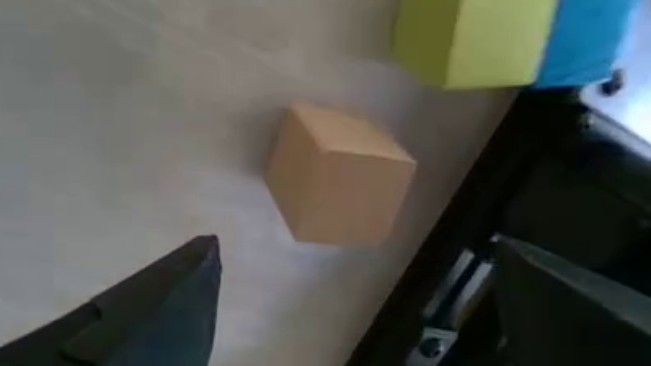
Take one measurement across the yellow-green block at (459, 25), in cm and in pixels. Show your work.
Actual size: about 4.2 cm
Opposite edges: (396, 22), (549, 31)
Size in the image = sqrt((549 - 396)^2 + (31 - 22)^2) = 153 px
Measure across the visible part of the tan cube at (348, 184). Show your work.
Actual size: about 4.2 cm
Opposite edges: (271, 159), (401, 202)
Size in the image = sqrt((401 - 271)^2 + (202 - 159)^2) = 137 px
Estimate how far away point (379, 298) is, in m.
0.21
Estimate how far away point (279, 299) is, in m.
0.20
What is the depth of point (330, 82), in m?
0.16
